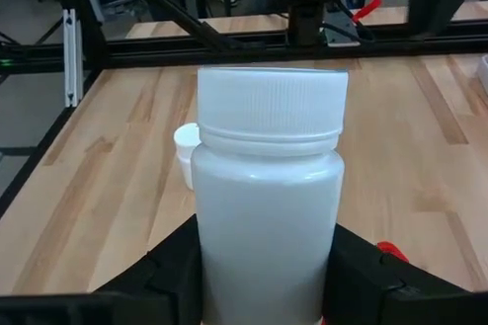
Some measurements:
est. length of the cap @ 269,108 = 3.1 centimeters
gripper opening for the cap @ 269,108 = 1.6 centimeters
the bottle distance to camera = 6.5 centimeters
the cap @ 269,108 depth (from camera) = 6.2 centimeters
